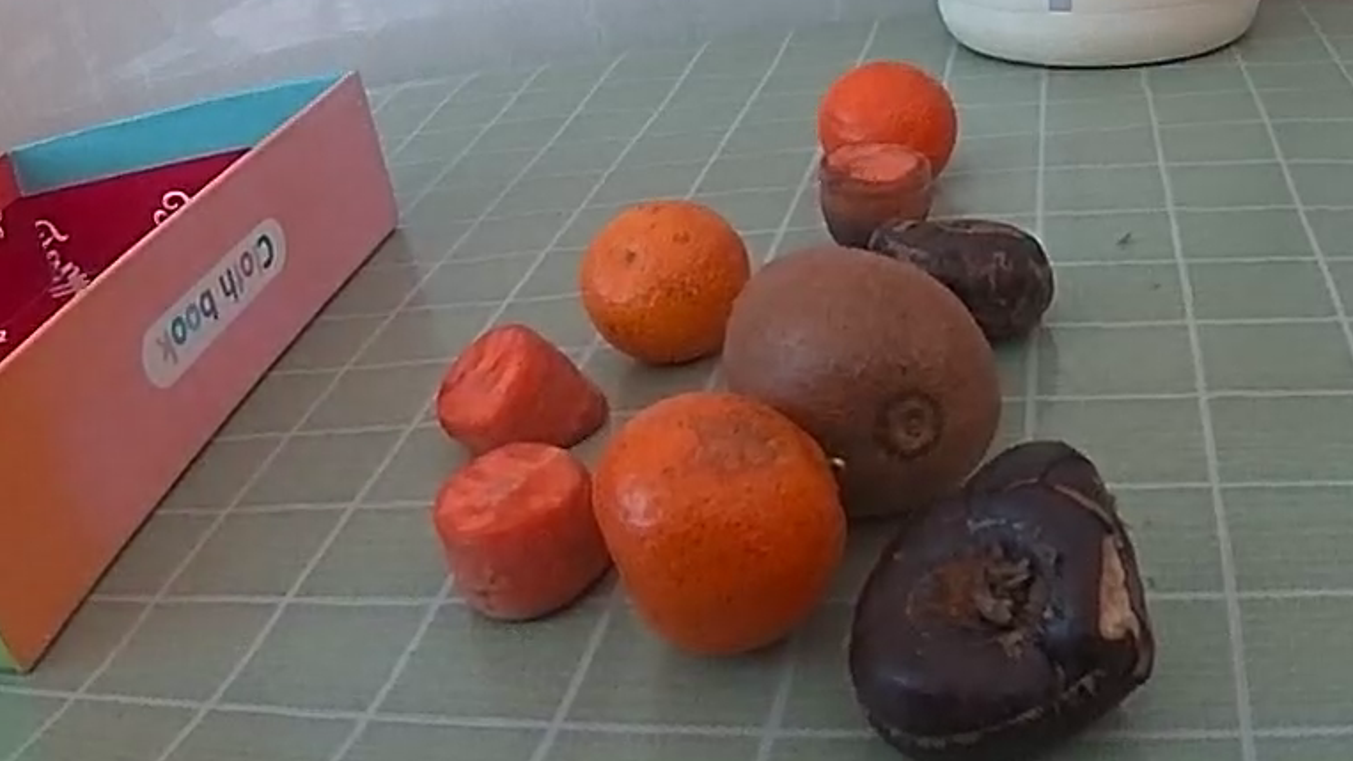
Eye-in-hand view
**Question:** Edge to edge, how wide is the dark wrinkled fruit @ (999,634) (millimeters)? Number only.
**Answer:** 45

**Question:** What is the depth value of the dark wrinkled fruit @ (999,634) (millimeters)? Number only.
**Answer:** 183

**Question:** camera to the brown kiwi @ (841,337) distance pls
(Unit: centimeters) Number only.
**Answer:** 22.4

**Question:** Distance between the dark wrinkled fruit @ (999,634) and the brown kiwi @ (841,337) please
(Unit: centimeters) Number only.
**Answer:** 6.6

